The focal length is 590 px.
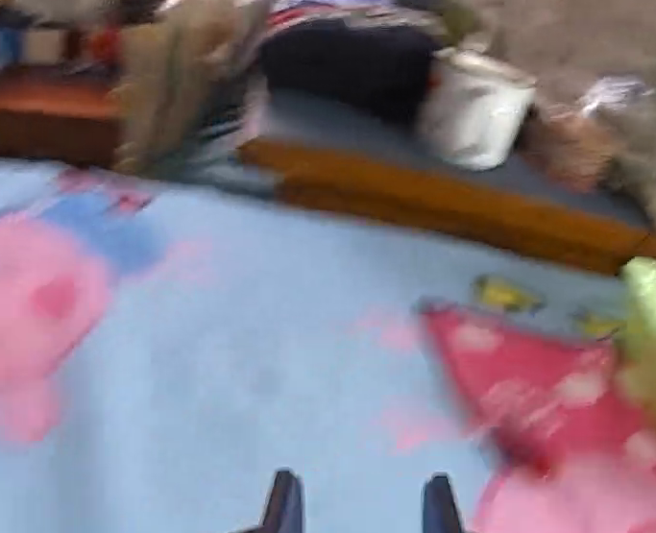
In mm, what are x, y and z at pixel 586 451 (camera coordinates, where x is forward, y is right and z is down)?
(283, 138, 96)

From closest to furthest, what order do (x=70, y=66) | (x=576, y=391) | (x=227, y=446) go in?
(x=227, y=446) → (x=576, y=391) → (x=70, y=66)

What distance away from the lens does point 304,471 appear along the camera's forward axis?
0.233 metres

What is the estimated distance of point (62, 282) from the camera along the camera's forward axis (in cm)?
29.7

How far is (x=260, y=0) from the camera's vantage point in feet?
4.341

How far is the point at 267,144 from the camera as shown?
462 millimetres

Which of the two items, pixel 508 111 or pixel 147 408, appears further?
pixel 508 111

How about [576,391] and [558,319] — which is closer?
[576,391]

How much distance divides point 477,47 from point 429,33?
0.397 m

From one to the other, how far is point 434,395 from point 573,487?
8.7cm

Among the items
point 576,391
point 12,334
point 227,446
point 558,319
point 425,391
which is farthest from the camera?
point 558,319

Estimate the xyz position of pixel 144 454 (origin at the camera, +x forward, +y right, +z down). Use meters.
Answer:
(0.219, -0.074, 0.073)

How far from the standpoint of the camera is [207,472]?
0.219 m

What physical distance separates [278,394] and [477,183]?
0.968 ft

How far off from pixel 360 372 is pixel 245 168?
247 mm

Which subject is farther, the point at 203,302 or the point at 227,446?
the point at 203,302

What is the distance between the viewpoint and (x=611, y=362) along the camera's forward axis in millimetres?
369

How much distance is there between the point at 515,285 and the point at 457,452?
0.204m

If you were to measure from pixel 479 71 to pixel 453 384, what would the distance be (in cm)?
28.4

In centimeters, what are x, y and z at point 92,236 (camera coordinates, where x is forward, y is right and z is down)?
(34.1, -14.3, -2.1)

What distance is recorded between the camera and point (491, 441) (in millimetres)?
275

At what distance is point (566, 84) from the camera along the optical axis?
2.191 feet

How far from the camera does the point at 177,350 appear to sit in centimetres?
27.7
